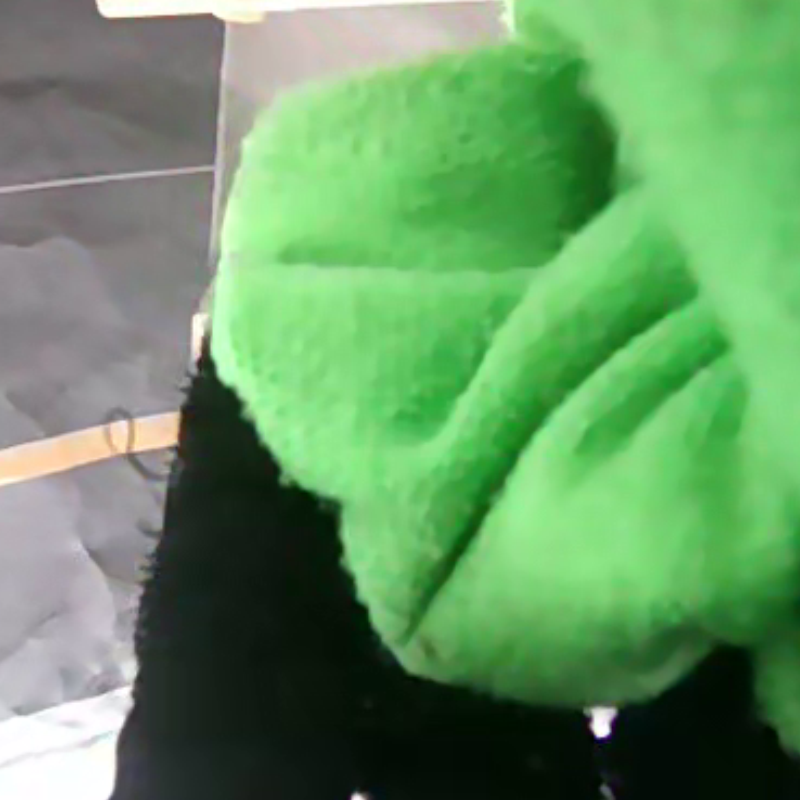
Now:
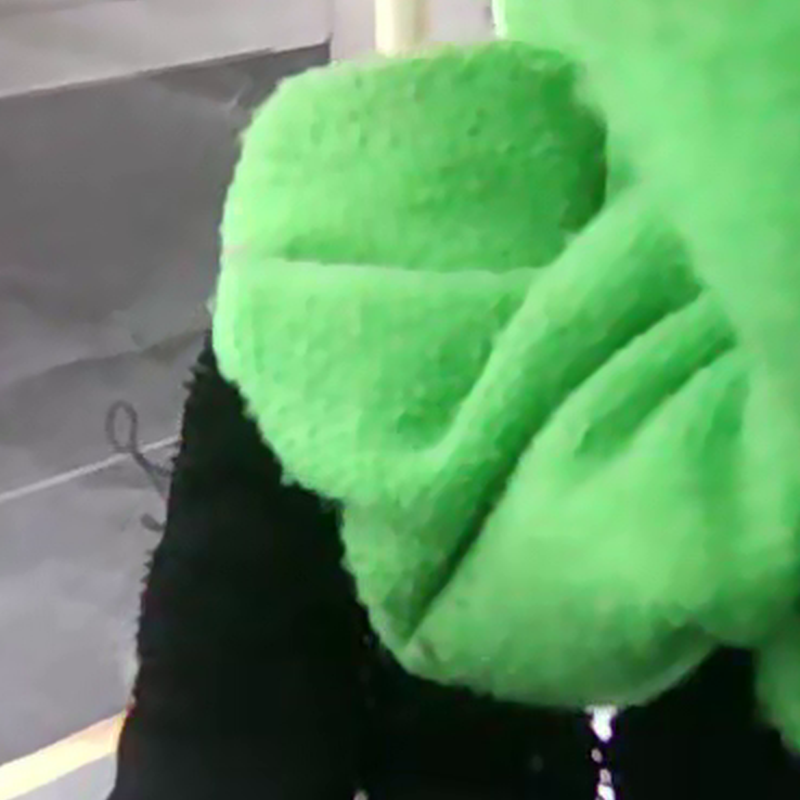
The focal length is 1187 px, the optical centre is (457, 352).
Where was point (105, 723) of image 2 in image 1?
out of view
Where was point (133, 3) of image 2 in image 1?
out of view
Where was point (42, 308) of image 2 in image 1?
out of view
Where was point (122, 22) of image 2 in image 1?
out of view
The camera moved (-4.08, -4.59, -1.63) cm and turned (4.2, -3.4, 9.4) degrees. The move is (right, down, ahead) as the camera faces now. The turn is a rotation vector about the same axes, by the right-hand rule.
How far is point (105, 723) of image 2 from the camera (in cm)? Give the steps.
In image 1: out of view, so can't triangulate
Depth by eye ≈ 58.5 cm
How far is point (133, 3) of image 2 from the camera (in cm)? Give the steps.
In image 1: out of view, so can't triangulate
Depth by eye ≈ 50.4 cm
